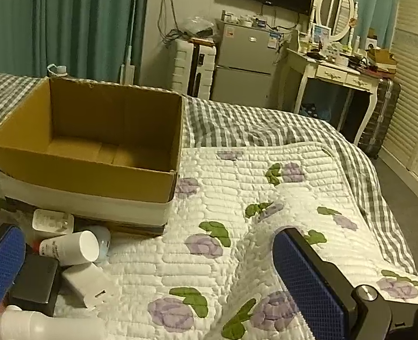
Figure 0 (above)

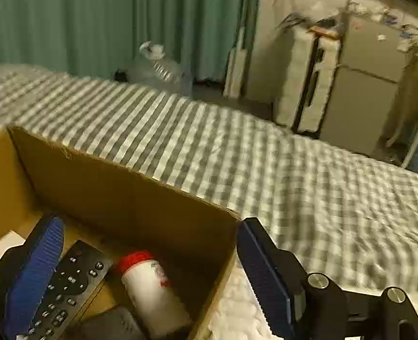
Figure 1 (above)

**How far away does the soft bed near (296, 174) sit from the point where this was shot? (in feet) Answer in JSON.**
{"result_ft": 1.2}

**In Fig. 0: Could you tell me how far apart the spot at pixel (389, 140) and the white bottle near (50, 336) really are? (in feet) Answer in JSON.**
{"result_ft": 8.8}

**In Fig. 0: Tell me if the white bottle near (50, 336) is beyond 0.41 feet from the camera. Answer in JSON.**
{"result": true}

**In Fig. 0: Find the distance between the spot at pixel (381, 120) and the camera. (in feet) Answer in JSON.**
{"result_ft": 7.2}

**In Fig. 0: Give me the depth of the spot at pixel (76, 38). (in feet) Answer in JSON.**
{"result_ft": 6.6}

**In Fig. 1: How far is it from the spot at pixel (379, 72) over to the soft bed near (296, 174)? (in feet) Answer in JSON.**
{"result_ft": 4.8}

